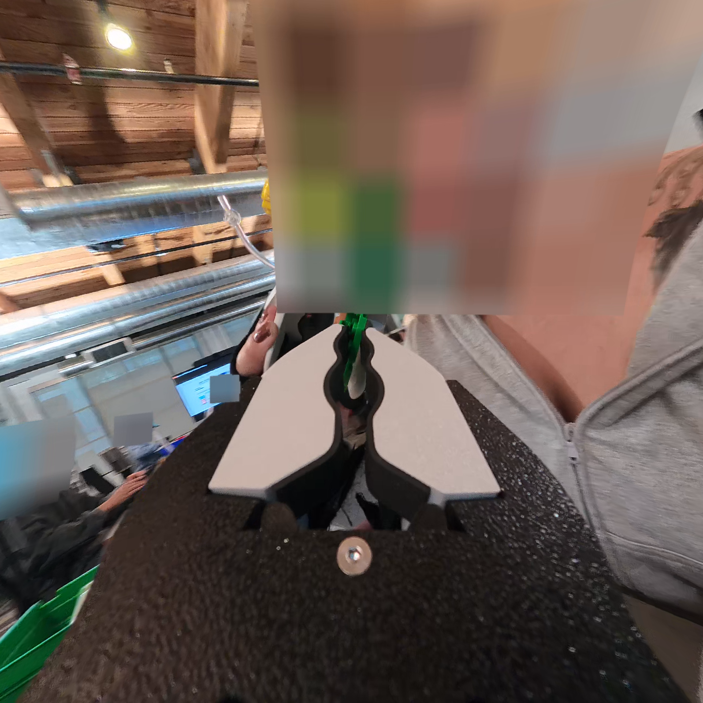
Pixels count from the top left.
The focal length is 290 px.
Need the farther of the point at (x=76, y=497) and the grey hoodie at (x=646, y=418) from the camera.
point at (x=76, y=497)
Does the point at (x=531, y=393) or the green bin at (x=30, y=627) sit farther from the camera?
green bin at (x=30, y=627)
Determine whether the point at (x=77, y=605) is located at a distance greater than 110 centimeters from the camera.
No
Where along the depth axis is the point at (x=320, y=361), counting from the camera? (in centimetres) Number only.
10
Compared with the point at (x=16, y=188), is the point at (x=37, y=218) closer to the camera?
Yes
